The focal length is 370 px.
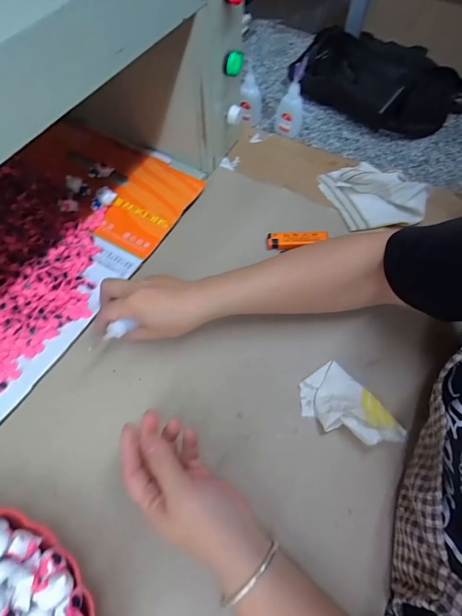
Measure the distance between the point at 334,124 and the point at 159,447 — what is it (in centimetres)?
61.3

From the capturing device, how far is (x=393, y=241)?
37.4cm

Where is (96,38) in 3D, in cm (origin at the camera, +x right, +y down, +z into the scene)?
(-10.7, -21.4, 29.1)

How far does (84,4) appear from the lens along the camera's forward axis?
26.6 cm

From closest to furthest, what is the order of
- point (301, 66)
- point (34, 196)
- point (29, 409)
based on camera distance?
point (29, 409) < point (34, 196) < point (301, 66)

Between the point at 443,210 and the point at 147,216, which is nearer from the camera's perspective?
the point at 147,216

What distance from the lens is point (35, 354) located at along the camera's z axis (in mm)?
412

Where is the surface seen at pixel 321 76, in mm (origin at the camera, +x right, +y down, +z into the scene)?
(156, -402, 636)

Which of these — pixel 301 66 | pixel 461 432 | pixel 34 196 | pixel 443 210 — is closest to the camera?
pixel 461 432

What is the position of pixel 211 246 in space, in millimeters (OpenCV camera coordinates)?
(-28, -86, 511)

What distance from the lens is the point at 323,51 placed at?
0.657m

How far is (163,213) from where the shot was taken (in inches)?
20.21

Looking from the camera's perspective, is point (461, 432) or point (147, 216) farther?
point (147, 216)

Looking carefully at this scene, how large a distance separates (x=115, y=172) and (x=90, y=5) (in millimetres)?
289

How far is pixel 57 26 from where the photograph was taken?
259 millimetres

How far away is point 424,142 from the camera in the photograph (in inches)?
24.77

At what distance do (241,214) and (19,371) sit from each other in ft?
1.152

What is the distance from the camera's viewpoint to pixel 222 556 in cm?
26.7

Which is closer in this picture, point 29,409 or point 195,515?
point 195,515

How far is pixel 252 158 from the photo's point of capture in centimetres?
60.1

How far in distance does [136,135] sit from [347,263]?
41.4cm

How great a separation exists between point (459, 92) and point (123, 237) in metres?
0.646

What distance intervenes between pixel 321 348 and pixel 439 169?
1.306ft
